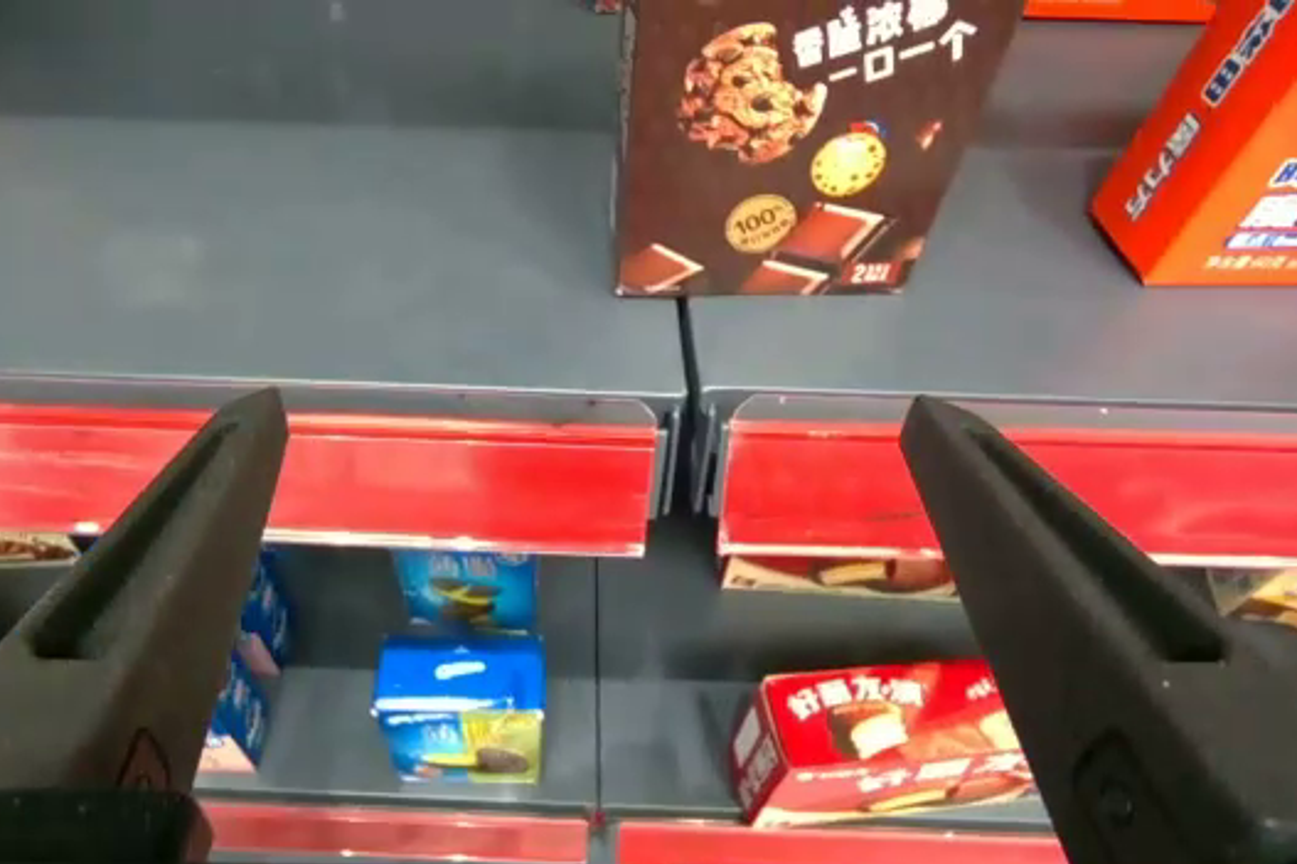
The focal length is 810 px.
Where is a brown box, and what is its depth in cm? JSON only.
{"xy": [806, 148], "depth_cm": 21.0}
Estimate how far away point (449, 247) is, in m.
0.265
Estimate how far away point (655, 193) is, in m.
0.220
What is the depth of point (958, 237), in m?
0.267
